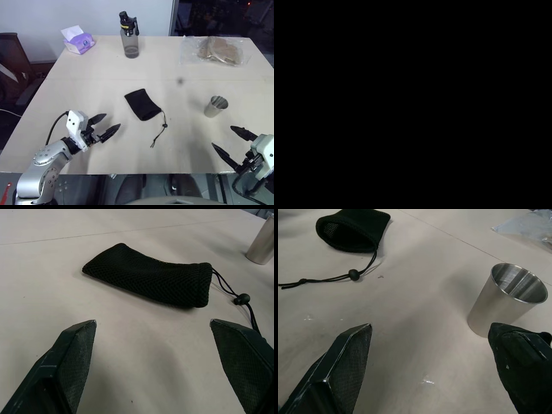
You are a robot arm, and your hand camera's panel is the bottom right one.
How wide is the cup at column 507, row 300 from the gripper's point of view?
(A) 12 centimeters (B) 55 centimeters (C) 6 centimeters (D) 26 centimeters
(C)
